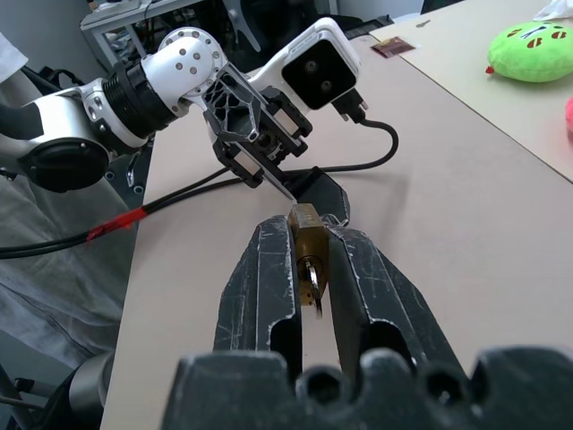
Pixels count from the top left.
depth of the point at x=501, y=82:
410 mm.
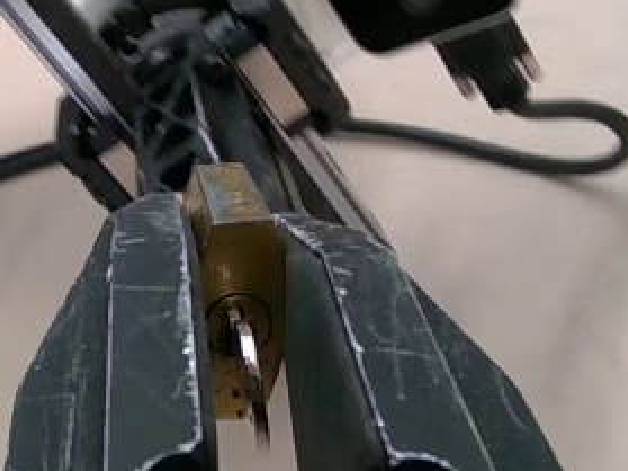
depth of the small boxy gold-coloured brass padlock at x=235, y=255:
92 mm.
